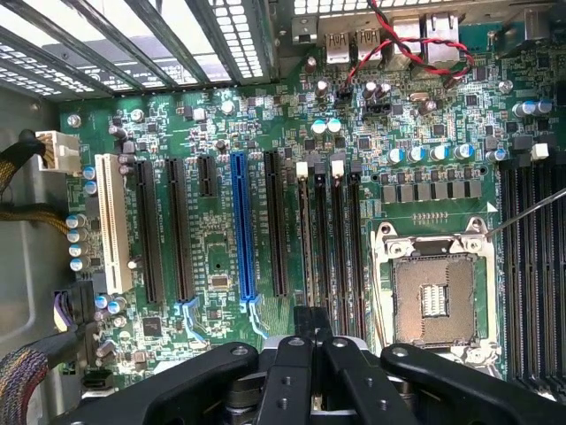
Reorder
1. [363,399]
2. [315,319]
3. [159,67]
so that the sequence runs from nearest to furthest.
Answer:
[363,399] → [315,319] → [159,67]

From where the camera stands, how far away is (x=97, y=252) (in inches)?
8.89

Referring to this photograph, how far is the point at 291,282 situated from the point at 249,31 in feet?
0.468

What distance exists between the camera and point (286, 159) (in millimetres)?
218

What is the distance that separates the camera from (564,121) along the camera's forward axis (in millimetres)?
210

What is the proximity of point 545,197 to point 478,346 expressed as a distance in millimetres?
100

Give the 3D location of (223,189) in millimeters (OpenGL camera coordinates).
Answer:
(-37, 17, -221)

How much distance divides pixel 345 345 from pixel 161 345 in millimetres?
160

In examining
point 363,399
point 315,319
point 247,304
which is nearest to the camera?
point 363,399

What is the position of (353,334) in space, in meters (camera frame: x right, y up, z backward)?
(0.045, -0.074, -0.219)

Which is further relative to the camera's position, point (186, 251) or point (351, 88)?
point (186, 251)

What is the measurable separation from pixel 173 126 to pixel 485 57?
197 millimetres

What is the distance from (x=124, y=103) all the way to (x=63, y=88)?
0.110ft

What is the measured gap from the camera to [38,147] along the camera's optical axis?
0.582ft

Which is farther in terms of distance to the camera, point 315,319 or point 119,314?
point 119,314

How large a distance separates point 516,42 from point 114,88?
0.769 feet

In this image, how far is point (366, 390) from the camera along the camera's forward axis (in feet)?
0.265

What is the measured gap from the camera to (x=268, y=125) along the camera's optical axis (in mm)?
218

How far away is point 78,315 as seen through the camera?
209mm

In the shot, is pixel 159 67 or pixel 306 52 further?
pixel 306 52

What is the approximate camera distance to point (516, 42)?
19.3cm

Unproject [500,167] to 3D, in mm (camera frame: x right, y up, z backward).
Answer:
(134, 30, -211)

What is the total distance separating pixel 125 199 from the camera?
22.2 cm
